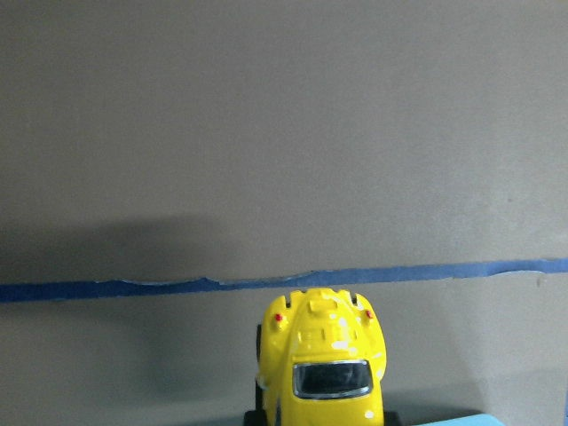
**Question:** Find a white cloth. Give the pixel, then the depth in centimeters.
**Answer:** Not in the image

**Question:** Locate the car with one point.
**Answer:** (323, 364)

